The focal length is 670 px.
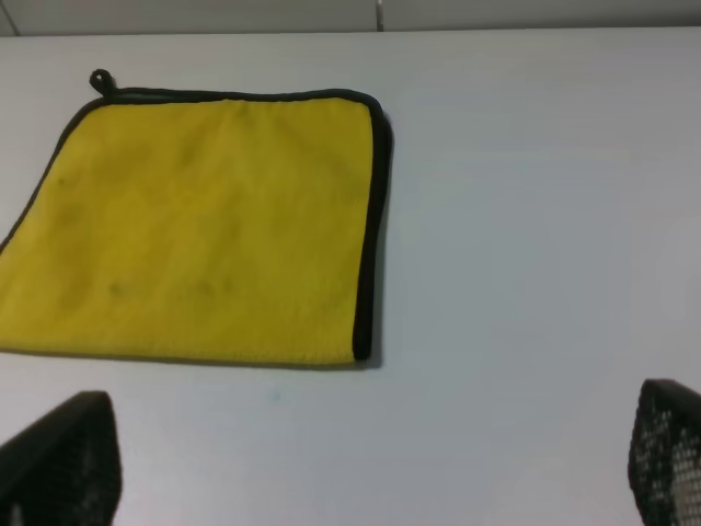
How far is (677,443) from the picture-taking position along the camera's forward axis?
0.321 feet

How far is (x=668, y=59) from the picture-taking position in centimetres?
59.6

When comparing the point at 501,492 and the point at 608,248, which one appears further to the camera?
the point at 608,248

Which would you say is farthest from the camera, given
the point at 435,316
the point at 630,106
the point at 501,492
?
the point at 630,106

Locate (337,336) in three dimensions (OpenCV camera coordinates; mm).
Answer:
(-10, 46, 421)

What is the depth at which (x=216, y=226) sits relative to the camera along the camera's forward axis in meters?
0.494

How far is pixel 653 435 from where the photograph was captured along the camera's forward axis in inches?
4.14

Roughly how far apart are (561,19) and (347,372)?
434mm

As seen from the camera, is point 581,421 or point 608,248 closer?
point 581,421

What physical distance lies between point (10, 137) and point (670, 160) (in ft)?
1.819

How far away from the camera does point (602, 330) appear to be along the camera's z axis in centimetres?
41.9

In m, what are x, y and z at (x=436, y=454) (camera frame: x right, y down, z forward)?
(0.047, 0.107, 0.376)

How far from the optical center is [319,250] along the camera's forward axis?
47.0 centimetres

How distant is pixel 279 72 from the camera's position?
0.635m

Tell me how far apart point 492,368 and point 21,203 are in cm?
39.3

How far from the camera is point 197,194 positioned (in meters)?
0.514

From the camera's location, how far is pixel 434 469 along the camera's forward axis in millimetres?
370

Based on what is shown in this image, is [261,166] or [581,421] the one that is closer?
[581,421]

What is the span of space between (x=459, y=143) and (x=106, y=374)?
320 mm

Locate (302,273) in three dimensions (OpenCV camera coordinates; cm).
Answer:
(-3.5, 0.6, 45.8)

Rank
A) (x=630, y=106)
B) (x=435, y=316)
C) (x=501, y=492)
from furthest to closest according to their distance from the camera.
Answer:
(x=630, y=106) > (x=435, y=316) > (x=501, y=492)

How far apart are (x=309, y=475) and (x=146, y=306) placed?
164 millimetres

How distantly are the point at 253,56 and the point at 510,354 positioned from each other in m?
0.406
